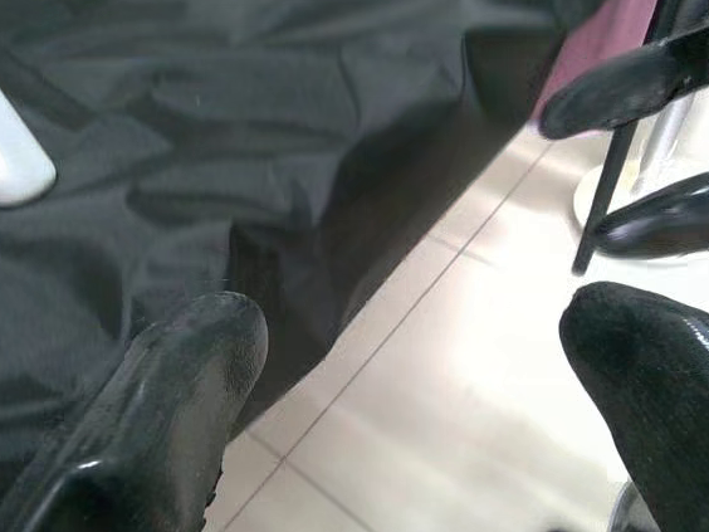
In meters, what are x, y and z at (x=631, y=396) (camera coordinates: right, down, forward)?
(0.043, 0.020, 0.077)

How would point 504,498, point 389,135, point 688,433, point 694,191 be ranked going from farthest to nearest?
point 504,498
point 389,135
point 694,191
point 688,433

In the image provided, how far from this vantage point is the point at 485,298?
1016 millimetres

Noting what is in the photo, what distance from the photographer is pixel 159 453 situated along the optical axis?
0.06 metres

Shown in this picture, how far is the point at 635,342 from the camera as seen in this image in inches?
3.00

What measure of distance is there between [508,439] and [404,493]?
0.647ft

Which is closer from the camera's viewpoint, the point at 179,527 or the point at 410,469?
the point at 179,527

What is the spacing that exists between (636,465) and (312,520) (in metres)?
0.83

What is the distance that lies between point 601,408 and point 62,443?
8.1 cm

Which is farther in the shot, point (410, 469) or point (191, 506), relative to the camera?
point (410, 469)

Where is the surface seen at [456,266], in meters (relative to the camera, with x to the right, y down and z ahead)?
(0.219, 0.001, 1.082)

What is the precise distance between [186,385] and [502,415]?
0.88 m

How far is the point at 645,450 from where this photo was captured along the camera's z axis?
0.07 meters

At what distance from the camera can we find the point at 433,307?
1.02m

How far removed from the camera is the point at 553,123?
22.6cm

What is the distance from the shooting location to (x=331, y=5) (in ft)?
0.79

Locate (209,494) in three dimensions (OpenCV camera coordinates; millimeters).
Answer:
(-23, 36, 80)

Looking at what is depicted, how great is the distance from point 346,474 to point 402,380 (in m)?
0.19

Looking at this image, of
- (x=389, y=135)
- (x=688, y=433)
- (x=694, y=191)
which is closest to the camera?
(x=688, y=433)

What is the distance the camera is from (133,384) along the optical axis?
0.07m

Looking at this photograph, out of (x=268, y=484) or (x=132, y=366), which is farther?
(x=268, y=484)

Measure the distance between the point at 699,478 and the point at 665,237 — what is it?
12.3 cm

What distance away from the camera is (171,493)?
2.57 inches
